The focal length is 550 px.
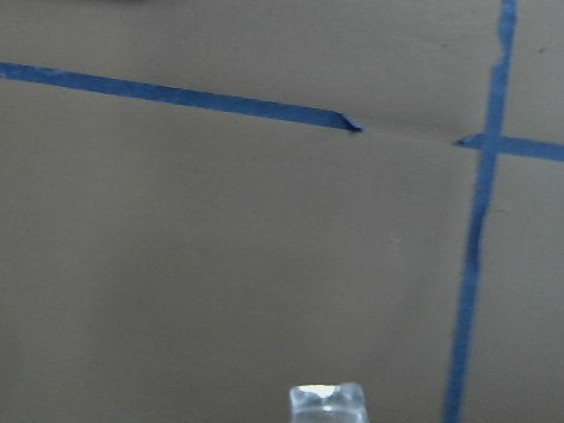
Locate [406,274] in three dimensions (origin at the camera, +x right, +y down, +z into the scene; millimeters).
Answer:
(72, 36, 321)

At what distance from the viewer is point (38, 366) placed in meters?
0.33

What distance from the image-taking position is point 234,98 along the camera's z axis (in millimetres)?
325

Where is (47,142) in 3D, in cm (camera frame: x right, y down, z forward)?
(-14.2, -4.2, 33.2)

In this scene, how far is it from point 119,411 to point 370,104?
234 millimetres

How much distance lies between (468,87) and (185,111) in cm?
16.6

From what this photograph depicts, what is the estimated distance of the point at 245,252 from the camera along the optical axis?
0.33 meters

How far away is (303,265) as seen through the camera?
325 millimetres

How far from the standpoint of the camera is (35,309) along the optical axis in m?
0.33

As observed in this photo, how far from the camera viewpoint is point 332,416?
0.537 ft

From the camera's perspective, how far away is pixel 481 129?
0.32 meters

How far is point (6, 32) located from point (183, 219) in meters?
0.16

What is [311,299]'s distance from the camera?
32.5 centimetres

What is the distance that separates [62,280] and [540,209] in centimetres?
28.4

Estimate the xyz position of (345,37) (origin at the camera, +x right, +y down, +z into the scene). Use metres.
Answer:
(0.037, -0.103, 0.320)

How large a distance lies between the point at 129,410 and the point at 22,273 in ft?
0.34

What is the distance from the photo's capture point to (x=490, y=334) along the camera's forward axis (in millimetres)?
319

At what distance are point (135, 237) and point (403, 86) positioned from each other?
0.18 m
